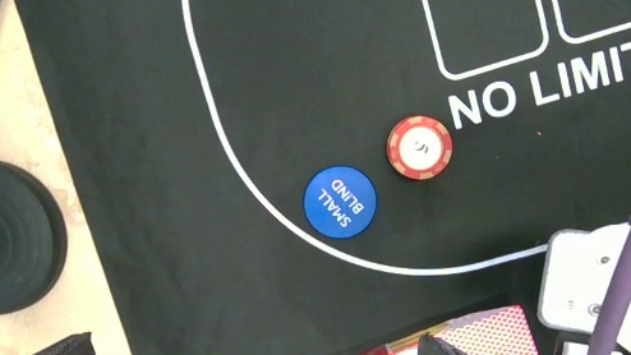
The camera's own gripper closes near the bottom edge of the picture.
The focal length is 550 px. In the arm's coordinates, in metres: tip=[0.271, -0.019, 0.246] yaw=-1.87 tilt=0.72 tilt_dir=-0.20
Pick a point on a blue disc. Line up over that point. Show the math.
Blue disc: at (341, 196)
Spot straight below the gripper: (296, 249)
Gap right in the picture ~ 0.030 m
Gap up in the picture ~ 0.038 m
Picture right, in the arm's axes = (cos(yaw), sin(yaw)) = (cos(-1.87), sin(-1.87)) = (-0.295, -0.956)
Picture up, in the arm's axes = (-sin(yaw), cos(yaw)) = (0.956, -0.295)
Move = gap right * picture right + gap up * picture up = 0.030 * (-0.295, -0.956) + 0.038 * (0.956, -0.295) = (0.027, -0.040) m
Goal = tip + move = (0.271, -0.019) + (0.027, -0.040) = (0.298, -0.059) m
Length of the move = sqrt(0.027**2 + (-0.040)**2) = 0.048 m
Lined up before the move (within 0.02 m)? 0.048 >= 0.02, so no
